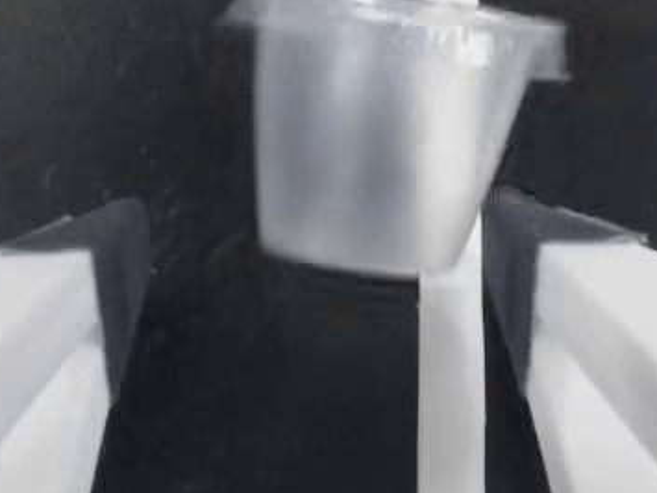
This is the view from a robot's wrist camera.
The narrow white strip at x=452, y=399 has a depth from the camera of one hundred fifty-nine millimetres.
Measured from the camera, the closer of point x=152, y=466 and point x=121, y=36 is point x=152, y=466.
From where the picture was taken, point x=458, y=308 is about one hundred sixty-four millimetres away.
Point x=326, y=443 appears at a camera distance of one hundred fifty-seven millimetres.
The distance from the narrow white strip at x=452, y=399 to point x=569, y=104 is forty-nine millimetres.
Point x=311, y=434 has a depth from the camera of one hundred fifty-seven millimetres.
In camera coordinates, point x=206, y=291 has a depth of one hundred sixty-six millimetres.
